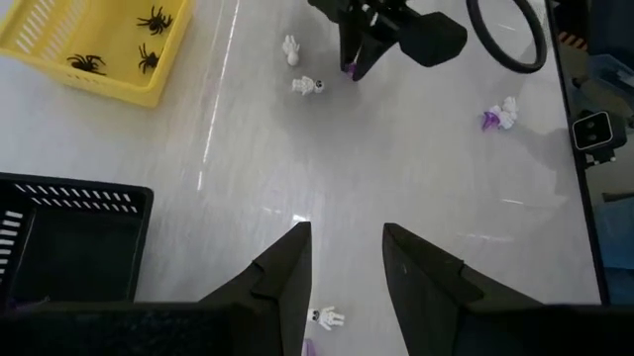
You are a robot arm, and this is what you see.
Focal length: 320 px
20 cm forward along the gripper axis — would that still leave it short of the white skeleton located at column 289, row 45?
Yes.
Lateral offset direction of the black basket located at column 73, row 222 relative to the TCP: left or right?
Left.
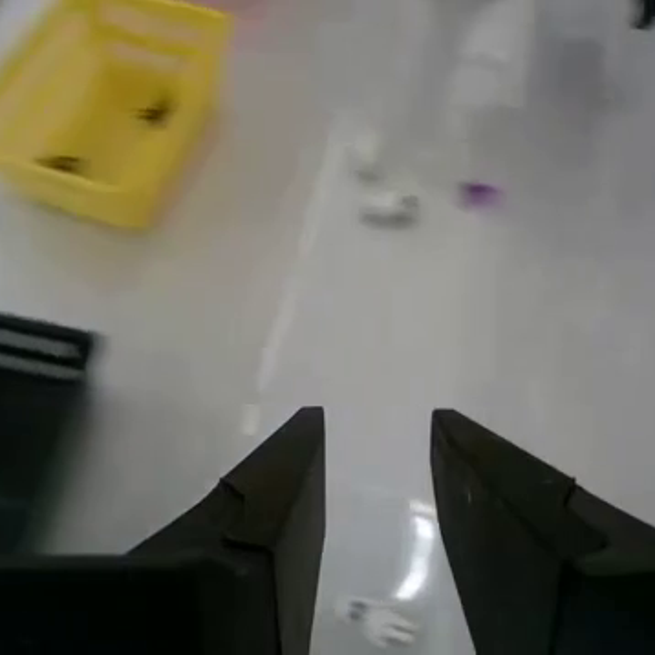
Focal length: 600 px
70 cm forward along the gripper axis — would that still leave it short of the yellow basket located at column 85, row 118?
No.
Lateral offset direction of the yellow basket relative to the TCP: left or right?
Left.
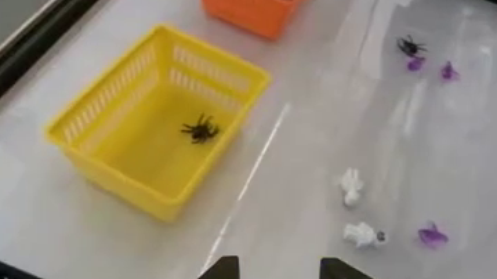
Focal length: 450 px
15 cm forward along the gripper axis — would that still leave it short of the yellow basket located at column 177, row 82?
Yes.
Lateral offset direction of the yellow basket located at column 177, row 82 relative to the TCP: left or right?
Left.
